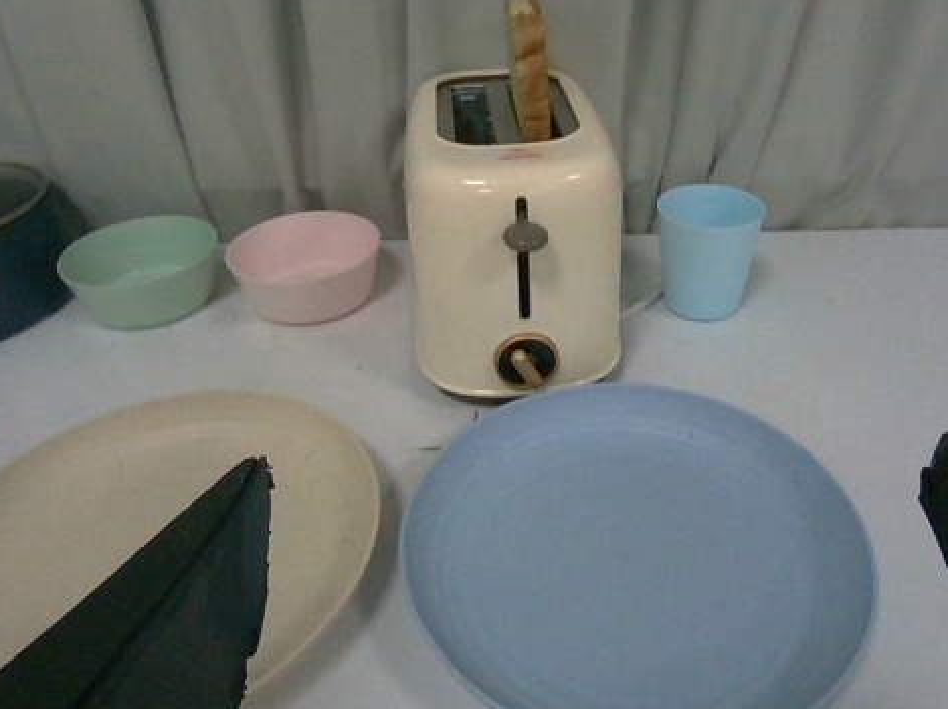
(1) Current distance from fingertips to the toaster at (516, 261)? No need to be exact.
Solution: 367mm.
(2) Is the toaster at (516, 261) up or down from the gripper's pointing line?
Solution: Down.
